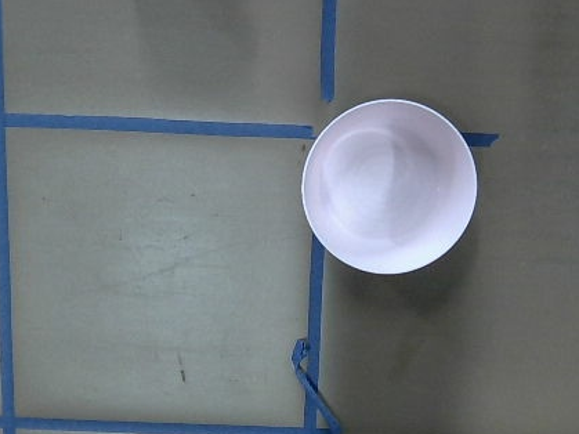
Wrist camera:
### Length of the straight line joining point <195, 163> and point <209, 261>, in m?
0.076 m.

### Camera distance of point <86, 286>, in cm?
50.1 cm.

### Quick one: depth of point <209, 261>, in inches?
19.4 in.

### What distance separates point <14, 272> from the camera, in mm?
502 mm.

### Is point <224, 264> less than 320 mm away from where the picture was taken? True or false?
False.

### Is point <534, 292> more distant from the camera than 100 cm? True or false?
False.

